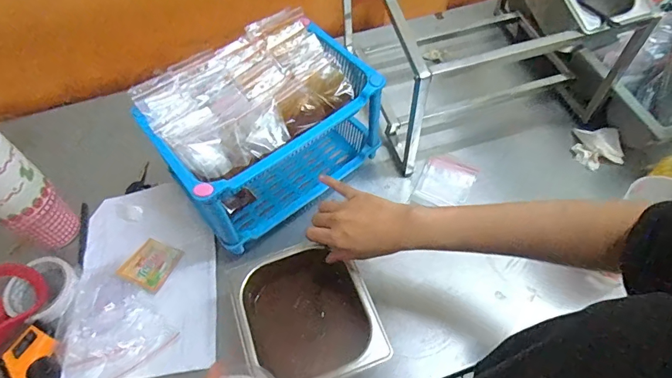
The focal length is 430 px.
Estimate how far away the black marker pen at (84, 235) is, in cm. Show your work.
Opposite edges: (85, 202), (81, 268)
True span parallel to the image plane ≈ 10.5 cm
Apparent span = sqrt((85 - 81)^2 + (268 - 202)^2) = 66 px
Depth = focal length * true span / apparent span = 430 * 10.5 / 66 = 68.4 cm
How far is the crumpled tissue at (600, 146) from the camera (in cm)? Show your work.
Opposite edges: (570, 149), (622, 150)
True span parallel to the image plane ≈ 9.1 cm
Apparent span = sqrt((622 - 570)^2 + (150 - 149)^2) = 52 px
Depth = focal length * true span / apparent span = 430 * 9.1 / 52 = 75.2 cm
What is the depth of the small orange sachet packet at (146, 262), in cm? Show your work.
Opposite edges: (163, 243), (135, 284)
True span parallel to the image plane ≈ 7.7 cm
Apparent span = sqrt((163 - 135)^2 + (284 - 243)^2) = 50 px
Depth = focal length * true span / apparent span = 430 * 7.7 / 50 = 66.2 cm
